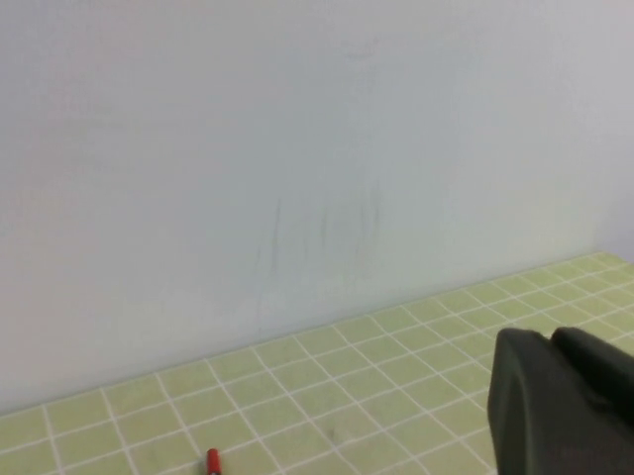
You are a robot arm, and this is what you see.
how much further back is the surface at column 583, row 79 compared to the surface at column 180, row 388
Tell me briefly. 6.4 inches farther.
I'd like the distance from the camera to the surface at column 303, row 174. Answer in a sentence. The depth is 22.6 inches.
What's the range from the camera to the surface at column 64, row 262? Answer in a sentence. It's 19.4 inches away.
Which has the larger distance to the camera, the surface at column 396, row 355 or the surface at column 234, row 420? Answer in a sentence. The surface at column 396, row 355 is farther.
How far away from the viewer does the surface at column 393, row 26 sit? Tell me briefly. Depth: 22.0 inches.
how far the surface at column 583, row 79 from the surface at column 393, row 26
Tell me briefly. Somewhere around 11.3 inches.
